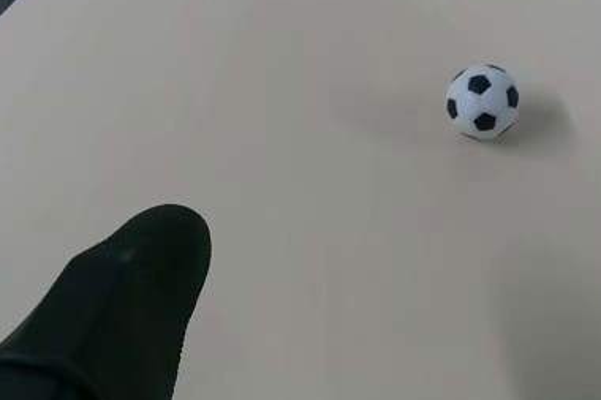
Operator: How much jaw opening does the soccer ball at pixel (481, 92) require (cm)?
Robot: Around 2 cm across.
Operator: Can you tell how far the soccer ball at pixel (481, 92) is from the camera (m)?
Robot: Approximately 0.19 m.
